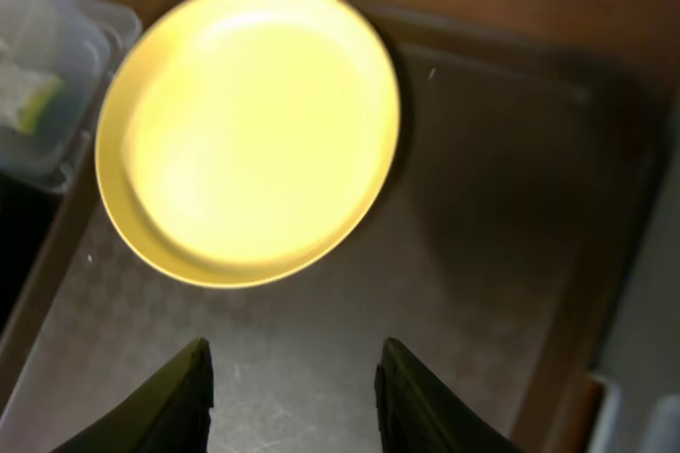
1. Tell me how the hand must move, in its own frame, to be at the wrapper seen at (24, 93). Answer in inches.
7.0 inches left / 1.5 inches up / 8.1 inches forward
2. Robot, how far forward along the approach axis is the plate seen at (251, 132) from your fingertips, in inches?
7.0 inches
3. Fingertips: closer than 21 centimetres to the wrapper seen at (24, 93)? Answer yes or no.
no
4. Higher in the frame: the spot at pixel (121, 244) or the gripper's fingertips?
the spot at pixel (121, 244)
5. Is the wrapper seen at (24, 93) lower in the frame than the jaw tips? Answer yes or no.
no
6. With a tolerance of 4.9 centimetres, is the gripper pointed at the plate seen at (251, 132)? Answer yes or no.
yes
